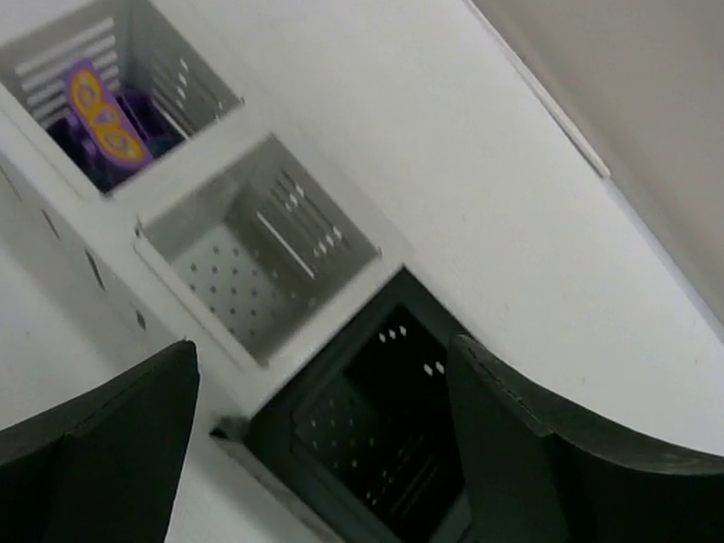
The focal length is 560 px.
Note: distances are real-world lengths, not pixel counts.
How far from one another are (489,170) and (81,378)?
1.098ft

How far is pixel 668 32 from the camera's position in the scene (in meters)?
0.420

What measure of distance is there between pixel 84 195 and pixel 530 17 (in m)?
0.429

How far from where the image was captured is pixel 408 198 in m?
0.421

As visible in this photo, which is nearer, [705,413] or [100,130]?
[100,130]

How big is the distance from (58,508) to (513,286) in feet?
1.298

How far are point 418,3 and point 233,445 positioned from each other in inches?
15.57

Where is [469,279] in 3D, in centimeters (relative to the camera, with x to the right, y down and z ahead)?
(8.1, 0.6, 42.2)

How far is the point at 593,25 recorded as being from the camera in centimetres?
45.9

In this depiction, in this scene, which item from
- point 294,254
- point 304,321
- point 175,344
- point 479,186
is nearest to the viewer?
point 175,344

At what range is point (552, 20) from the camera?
0.482 meters

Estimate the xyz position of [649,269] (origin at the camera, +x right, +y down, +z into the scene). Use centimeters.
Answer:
(25.3, -0.2, 49.4)

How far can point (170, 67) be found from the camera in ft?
0.891

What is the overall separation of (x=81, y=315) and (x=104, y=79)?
0.442ft

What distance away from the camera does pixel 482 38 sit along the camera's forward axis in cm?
49.1

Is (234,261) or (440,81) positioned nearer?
(234,261)

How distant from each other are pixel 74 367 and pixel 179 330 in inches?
5.48

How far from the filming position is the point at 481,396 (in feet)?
0.368

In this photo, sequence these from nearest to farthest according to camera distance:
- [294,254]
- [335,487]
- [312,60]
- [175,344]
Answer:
1. [175,344]
2. [335,487]
3. [294,254]
4. [312,60]

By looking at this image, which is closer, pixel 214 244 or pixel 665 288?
pixel 214 244

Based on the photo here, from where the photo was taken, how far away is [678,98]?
1.455ft

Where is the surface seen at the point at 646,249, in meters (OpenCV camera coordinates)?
(0.252, -0.019, 0.499)

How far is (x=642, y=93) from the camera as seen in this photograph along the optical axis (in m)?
0.463
